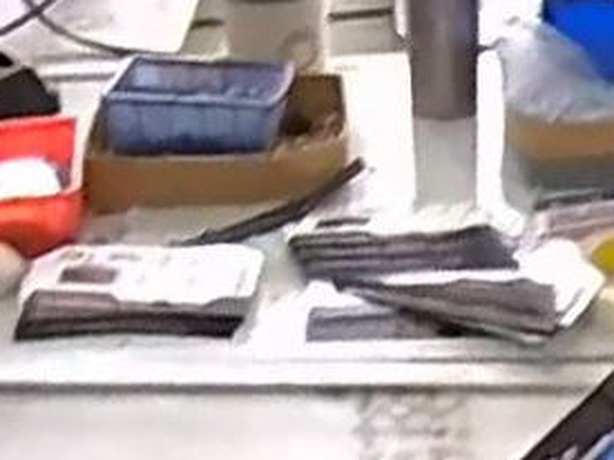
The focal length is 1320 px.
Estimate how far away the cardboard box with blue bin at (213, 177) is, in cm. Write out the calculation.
Endpoints: (85, 163), (349, 133)
Real size: about 21.4 cm
Size in the image = sqrt((349 - 85)^2 + (163 - 133)^2) = 266 px
Distance from the camera = focal length * real size / size in the image = 1320 * 21.4 / 266 = 106.2 cm
